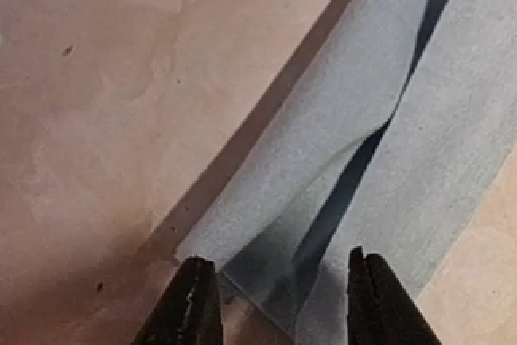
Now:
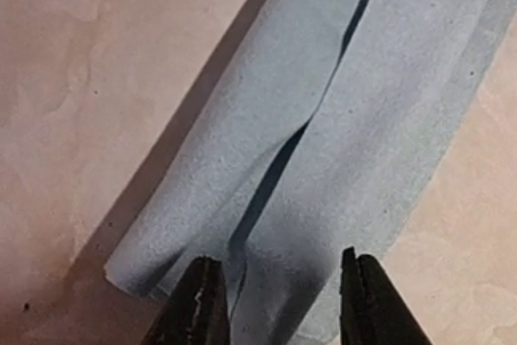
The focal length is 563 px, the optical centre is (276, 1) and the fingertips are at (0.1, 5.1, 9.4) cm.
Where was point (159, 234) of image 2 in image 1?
[231, 219]
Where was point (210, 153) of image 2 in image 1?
[288, 145]
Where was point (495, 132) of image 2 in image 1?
out of view
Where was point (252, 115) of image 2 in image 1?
[331, 112]
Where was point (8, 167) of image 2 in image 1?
[89, 151]
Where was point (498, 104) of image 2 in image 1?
out of view
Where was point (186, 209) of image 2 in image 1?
[260, 196]
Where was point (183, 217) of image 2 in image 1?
[256, 204]
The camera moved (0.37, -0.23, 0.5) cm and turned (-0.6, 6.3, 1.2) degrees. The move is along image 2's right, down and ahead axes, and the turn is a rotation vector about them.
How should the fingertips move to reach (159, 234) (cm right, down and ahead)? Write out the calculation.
Same point in image 1: (231, 219)
Lens distortion: too large to triangulate
Estimated depth ≈ 10.0 cm
Right of the camera ≈ -2.2 cm
Down from the camera ≈ 4.5 cm
From the fingertips = (right, down, depth) - fingertips = (-2.2, 4.5, 10.0) - (0.1, 5.1, 9.4) = (-2.3, -0.6, 0.6) cm
If I closed now, would that point be between the fingertips? maybe
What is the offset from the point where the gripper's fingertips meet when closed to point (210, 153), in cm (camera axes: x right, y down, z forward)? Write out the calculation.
Same point in image 1: (288, 145)
Lens distortion: too large to triangulate
Estimated depth ≈ 10.7 cm
Right of the camera = (x - centre x) * depth / focal length = (210 - 276) * 10.7 / 563 = -1.3 cm
Down from the camera = (y - centre y) * depth / focal length = (153 - 1) * 10.7 / 563 = 2.9 cm
From the fingertips = (right, down, depth) - fingertips = (-1.3, 2.9, 10.7) - (0.1, 5.1, 9.4) = (-1.4, -2.2, 1.3) cm
If I closed now, would that point be between the fingertips? no
